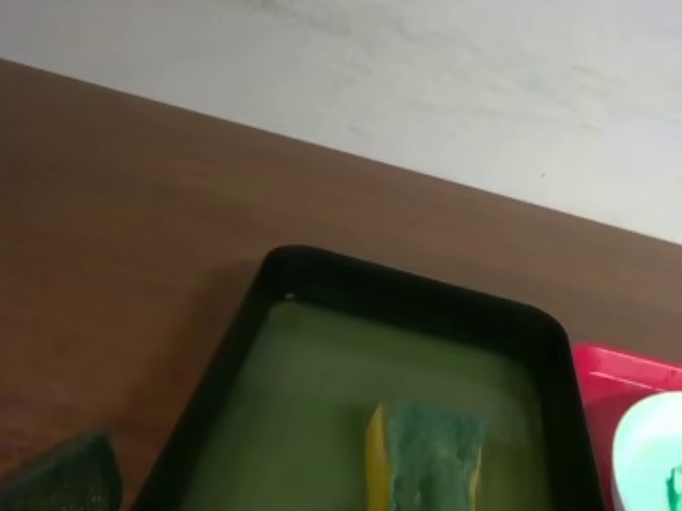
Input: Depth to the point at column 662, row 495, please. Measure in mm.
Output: 317 millimeters
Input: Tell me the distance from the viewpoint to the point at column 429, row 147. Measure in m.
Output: 0.618 meters
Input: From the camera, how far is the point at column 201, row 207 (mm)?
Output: 484 millimeters
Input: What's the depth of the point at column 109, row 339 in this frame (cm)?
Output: 35.0 centimeters
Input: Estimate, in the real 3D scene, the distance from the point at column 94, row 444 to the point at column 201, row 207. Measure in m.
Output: 0.399 meters
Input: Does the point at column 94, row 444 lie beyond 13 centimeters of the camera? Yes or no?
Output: no
